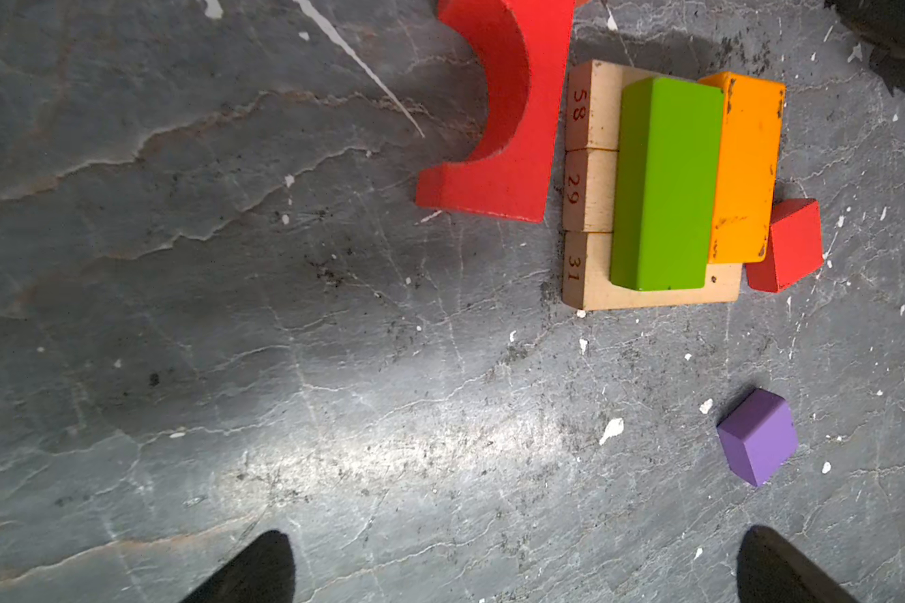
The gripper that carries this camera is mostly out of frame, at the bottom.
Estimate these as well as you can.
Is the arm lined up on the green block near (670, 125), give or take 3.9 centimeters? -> no
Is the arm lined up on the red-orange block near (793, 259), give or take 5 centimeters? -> no
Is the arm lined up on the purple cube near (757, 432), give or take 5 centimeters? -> no
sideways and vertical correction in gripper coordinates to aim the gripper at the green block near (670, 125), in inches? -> Go 1.9 inches right and 2.7 inches up.
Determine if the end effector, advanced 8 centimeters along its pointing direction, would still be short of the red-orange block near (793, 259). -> yes
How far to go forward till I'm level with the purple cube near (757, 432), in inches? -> Still 3.7 inches.
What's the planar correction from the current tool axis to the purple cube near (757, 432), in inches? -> It's 4.3 inches right and 2.1 inches down.
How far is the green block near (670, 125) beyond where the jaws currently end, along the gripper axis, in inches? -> 3.3 inches ahead.
